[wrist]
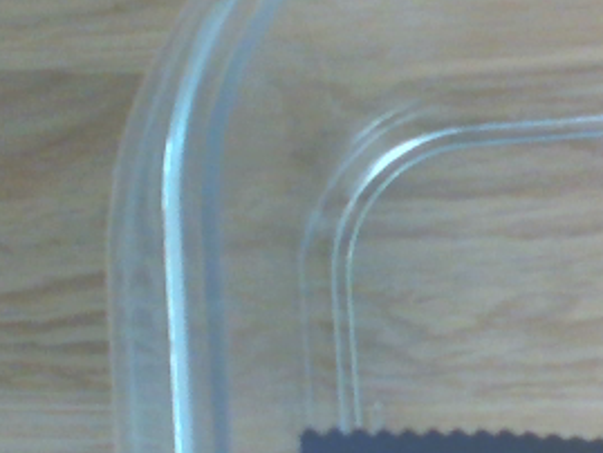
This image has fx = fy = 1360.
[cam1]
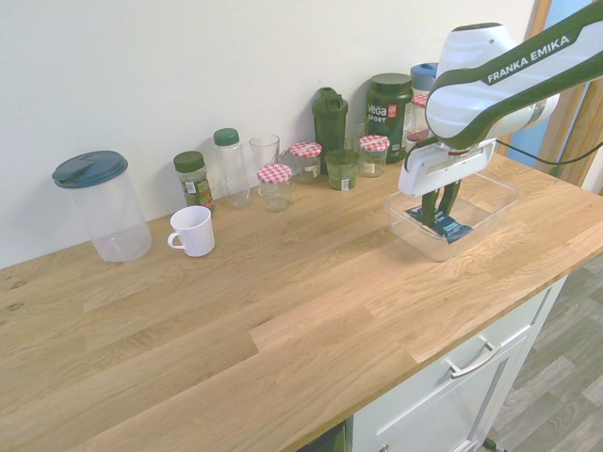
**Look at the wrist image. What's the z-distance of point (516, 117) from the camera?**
Approximately 0.222 m

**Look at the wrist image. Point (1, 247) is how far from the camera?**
Approximately 0.219 m

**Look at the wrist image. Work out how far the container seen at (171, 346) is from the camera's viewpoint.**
Approximately 0.216 m

